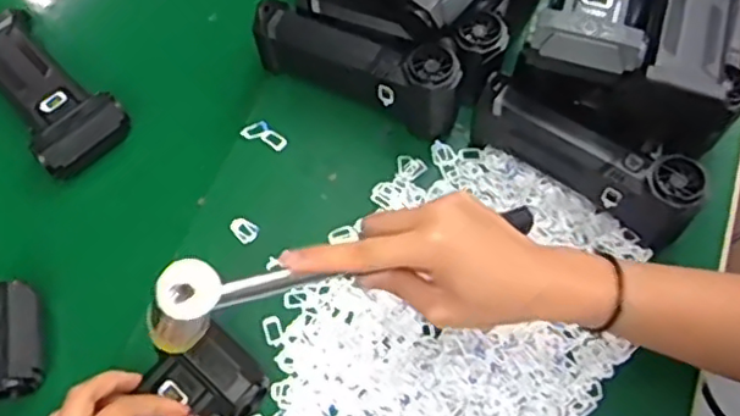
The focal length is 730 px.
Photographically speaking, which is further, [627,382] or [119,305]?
[119,305]

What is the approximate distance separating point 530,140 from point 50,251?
53.3 cm

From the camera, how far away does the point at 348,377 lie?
1.542ft

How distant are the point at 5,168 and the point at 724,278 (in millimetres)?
660

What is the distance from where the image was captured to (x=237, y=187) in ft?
1.755

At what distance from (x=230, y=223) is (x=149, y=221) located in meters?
0.314

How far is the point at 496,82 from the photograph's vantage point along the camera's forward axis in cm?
49.3

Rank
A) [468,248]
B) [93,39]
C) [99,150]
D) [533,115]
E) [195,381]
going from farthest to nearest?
[93,39] → [99,150] → [533,115] → [195,381] → [468,248]

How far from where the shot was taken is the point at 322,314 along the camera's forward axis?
0.489 m

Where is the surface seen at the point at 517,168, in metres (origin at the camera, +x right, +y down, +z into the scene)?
(0.106, -0.028, 0.530)

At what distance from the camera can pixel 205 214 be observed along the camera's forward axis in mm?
526

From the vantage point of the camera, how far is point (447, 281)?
0.386 m

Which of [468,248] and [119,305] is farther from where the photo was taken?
[119,305]

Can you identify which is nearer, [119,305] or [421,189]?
[421,189]

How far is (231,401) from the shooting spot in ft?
1.431

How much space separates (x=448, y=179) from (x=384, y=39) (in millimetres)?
112

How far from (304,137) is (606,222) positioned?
0.227 meters

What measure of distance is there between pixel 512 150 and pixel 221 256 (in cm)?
21.9

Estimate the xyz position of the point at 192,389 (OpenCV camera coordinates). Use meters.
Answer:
(-0.107, 0.110, 0.438)

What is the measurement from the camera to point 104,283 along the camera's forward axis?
0.797 m

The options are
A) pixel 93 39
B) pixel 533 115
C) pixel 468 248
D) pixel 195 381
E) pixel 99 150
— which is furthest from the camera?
pixel 93 39

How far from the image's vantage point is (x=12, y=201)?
2.437 ft

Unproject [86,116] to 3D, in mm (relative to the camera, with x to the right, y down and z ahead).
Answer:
(-212, -68, 533)
